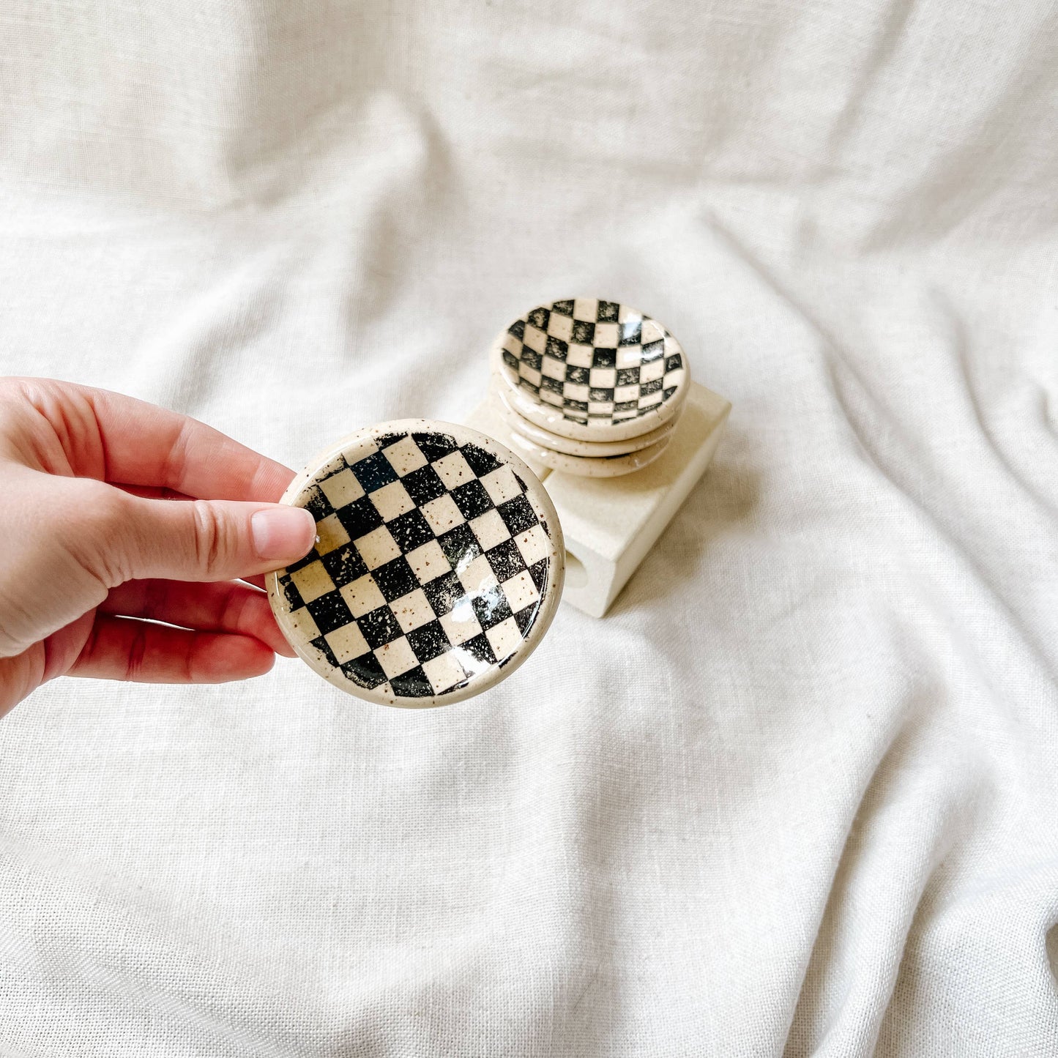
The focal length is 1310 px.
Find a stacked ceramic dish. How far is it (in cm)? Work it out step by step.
Location: (589, 386)
Edge pixels: (492, 363), (682, 408)
Apparent span = √((682 − 492)² + (408 − 363)²) = 195 px
Physical span ≈ 6.6 cm
Depth = focal length × physical span ÷ apparent span = 1310 × 6.6 ÷ 195 = 44.3 cm
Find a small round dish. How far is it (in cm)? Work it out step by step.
Location: (420, 563)
Edge pixels: (342, 687), (496, 442)
Apparent span = √((496 − 342)² + (687 − 442)²) = 289 px
Physical span ≈ 8.5 cm
Depth = focal length × physical span ÷ apparent span = 1310 × 8.5 ÷ 289 = 38.5 cm
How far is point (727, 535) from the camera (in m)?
0.486
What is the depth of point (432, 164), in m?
0.565
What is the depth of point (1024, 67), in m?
0.501
